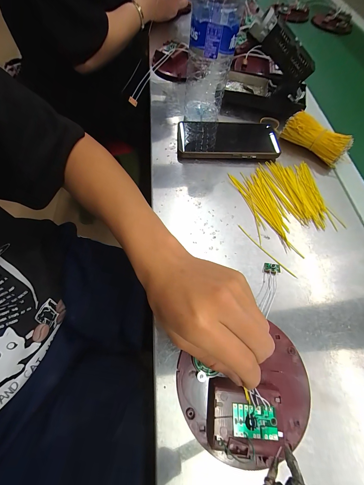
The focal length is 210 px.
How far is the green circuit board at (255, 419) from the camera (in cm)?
16.6
